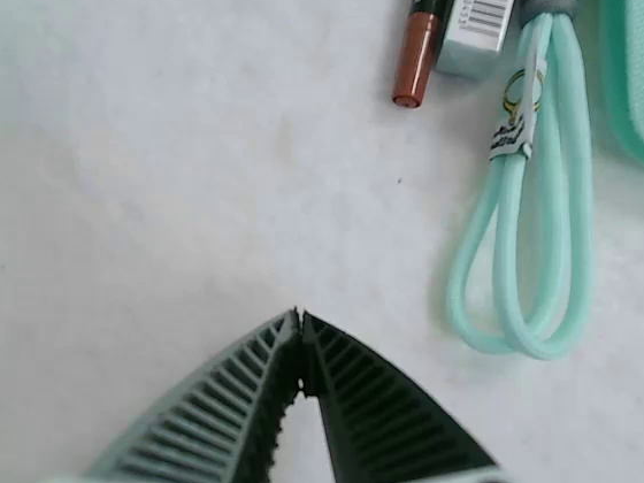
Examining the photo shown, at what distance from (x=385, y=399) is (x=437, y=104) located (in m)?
0.10

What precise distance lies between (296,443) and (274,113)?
0.10 meters

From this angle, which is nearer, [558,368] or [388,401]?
[388,401]

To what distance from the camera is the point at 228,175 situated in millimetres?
169

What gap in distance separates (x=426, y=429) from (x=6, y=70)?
0.18 meters

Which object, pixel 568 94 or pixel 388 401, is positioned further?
pixel 568 94

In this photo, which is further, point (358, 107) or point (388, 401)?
point (358, 107)

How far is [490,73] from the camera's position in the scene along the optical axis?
0.16 meters

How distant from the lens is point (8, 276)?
170mm

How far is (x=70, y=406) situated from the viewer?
0.524 feet

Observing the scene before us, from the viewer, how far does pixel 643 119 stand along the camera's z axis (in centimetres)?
14.2

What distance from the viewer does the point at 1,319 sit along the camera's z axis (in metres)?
0.17

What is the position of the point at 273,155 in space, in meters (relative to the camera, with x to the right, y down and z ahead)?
(-0.016, -0.028, 0.169)

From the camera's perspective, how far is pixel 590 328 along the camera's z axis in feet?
0.51

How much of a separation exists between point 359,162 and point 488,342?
6.7cm

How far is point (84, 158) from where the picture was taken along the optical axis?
173 mm

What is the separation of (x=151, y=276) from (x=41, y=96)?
2.86 inches

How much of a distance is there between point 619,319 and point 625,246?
0.85 inches

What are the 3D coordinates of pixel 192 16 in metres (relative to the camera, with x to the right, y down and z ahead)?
(-0.044, -0.076, 0.176)

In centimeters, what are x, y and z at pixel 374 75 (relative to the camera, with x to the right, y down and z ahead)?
(1.7, -5.4, 16.8)

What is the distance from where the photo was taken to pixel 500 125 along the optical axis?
15.7cm
